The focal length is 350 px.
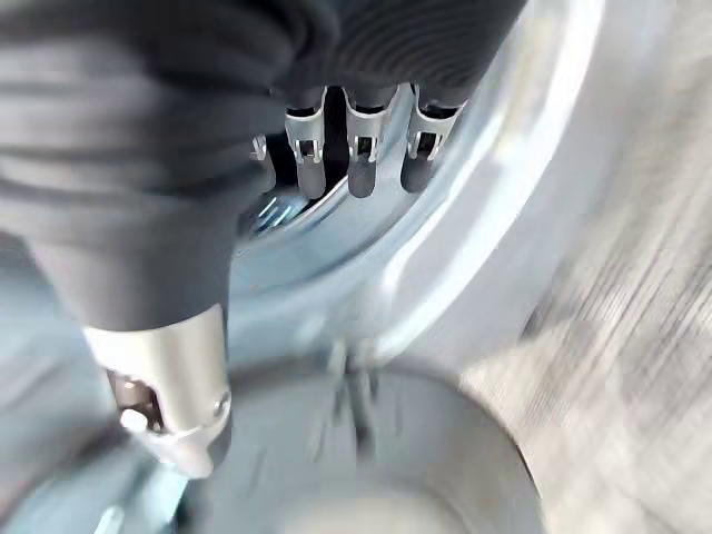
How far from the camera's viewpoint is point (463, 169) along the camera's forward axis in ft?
0.860

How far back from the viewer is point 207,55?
0.155ft

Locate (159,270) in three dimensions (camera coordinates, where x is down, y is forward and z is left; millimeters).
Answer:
(-2, 57, 29)

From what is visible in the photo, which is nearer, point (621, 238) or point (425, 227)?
point (425, 227)

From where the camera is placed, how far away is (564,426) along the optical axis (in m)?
0.460

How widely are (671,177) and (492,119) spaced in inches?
9.93

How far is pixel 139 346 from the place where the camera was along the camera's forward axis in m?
0.062

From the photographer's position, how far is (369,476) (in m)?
0.180

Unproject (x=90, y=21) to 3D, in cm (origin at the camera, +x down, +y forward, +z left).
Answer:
(-2.9, 3.9, 2.8)

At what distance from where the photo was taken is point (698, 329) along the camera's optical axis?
355mm

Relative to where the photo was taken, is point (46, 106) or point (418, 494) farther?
point (418, 494)

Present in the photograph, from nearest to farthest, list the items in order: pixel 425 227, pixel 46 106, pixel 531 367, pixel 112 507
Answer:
1. pixel 46 106
2. pixel 112 507
3. pixel 425 227
4. pixel 531 367

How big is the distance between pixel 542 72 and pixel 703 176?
23.2 cm

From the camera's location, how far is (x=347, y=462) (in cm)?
18.1

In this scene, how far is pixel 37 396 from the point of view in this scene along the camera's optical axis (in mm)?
159

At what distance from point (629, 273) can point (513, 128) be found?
0.838 ft

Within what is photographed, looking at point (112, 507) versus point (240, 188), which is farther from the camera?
point (112, 507)

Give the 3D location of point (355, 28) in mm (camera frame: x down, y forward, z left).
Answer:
(-48, 66, -3)

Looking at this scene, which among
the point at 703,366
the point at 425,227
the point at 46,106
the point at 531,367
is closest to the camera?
the point at 46,106

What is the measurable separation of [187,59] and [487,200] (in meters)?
0.277

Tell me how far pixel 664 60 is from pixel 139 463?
0.562 metres

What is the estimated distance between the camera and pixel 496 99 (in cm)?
25.6

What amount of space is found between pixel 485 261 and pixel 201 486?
10.65 inches
